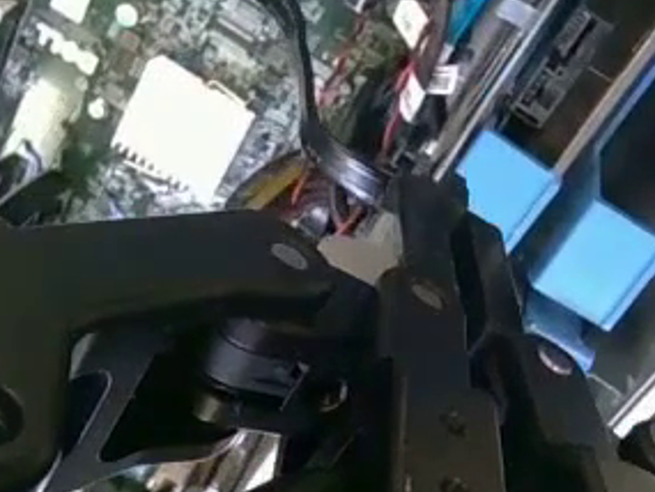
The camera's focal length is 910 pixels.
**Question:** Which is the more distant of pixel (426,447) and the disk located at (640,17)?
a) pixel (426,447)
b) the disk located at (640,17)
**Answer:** b

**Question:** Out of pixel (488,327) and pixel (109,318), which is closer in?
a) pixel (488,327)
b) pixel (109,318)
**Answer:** b

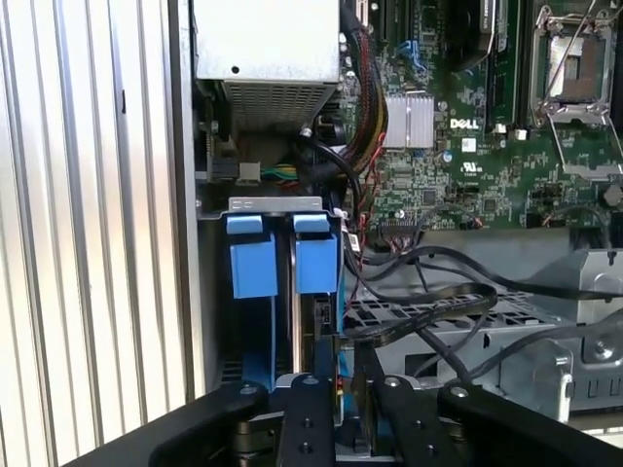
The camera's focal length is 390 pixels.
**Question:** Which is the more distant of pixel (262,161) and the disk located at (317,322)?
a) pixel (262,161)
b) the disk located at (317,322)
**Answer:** a

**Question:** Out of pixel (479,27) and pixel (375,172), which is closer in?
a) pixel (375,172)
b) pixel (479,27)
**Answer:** b

